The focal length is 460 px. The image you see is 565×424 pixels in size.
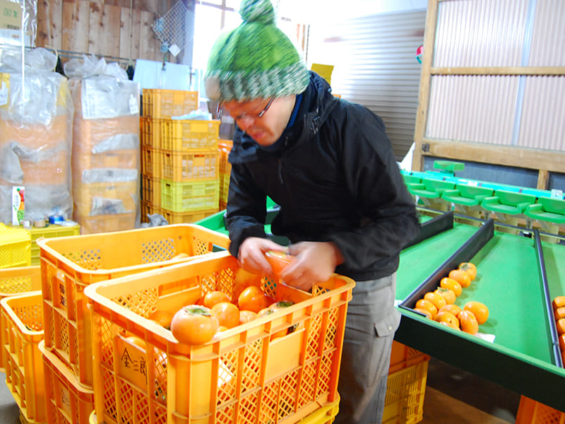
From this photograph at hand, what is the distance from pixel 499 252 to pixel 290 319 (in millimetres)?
2416

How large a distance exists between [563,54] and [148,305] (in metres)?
5.67

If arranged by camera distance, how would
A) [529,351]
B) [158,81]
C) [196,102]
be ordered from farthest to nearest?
1. [158,81]
2. [196,102]
3. [529,351]

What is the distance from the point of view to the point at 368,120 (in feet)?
4.06

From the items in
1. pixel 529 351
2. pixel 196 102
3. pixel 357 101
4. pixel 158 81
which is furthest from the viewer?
pixel 357 101

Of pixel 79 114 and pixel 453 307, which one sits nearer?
pixel 453 307

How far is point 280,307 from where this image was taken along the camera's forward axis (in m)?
1.26

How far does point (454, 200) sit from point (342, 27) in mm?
6534

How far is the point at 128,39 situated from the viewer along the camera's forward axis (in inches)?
269

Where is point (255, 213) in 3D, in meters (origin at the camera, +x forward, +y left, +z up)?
(1.58, 0.09, -0.01)

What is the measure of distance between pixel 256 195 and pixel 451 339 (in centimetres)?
86

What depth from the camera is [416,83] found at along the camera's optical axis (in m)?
8.04

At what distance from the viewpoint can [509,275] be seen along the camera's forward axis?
8.55 ft

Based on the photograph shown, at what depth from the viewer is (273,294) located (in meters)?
1.54

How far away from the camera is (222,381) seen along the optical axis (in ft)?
3.24

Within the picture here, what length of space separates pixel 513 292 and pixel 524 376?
0.96 meters

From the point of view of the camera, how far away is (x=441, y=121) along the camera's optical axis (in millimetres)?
6251

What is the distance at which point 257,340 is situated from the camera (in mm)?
1010

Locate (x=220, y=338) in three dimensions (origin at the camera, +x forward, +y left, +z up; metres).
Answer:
(0.90, 0.12, -0.25)

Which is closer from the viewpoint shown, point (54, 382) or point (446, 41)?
point (54, 382)

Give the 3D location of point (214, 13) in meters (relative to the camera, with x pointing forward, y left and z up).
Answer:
(7.84, 1.17, 3.40)

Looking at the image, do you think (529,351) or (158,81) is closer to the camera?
(529,351)

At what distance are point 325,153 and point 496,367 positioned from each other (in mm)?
959
